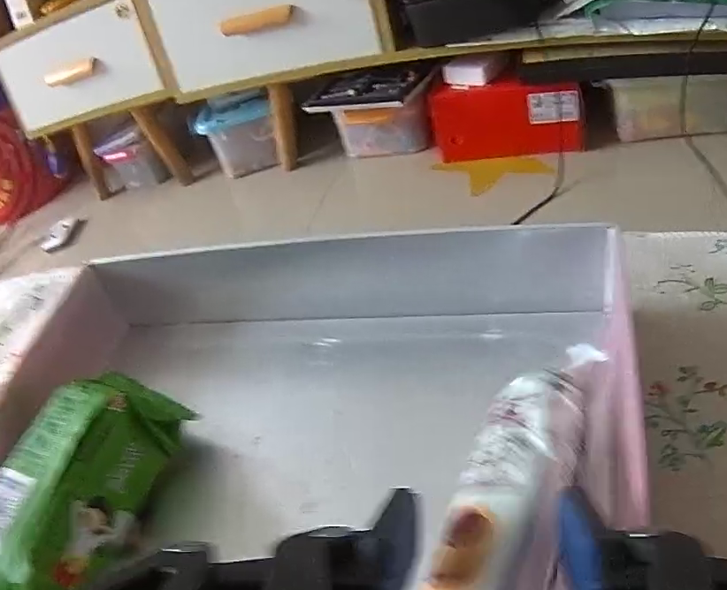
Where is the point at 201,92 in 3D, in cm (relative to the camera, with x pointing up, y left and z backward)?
(33.7, 28.0, -105.1)

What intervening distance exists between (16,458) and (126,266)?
113mm

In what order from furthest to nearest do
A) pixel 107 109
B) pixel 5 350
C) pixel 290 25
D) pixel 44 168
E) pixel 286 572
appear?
pixel 44 168 > pixel 107 109 > pixel 290 25 > pixel 5 350 > pixel 286 572

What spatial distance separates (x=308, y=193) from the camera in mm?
1071

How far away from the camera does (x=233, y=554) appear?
0.22 metres

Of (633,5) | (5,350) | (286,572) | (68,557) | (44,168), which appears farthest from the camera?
(44,168)

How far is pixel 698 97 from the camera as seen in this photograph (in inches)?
33.73

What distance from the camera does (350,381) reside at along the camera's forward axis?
0.882 feet

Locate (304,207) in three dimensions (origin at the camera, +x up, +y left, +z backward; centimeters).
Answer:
(13.9, 9.5, -104.4)

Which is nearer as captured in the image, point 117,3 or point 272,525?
point 272,525

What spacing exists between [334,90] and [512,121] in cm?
28.4

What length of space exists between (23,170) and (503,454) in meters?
1.46

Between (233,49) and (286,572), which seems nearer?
(286,572)

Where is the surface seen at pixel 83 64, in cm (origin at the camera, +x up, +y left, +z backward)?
(40.7, 50.8, -104.9)

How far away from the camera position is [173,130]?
1186mm

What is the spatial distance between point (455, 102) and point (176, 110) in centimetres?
53.1

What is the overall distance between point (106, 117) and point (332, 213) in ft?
1.77

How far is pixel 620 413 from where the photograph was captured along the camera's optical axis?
0.617ft

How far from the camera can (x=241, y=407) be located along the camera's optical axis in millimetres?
273

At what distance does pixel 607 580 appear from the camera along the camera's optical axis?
3.19 inches

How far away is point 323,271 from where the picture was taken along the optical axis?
0.28 meters

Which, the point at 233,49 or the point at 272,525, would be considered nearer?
the point at 272,525

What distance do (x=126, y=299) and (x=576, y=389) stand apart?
221 millimetres
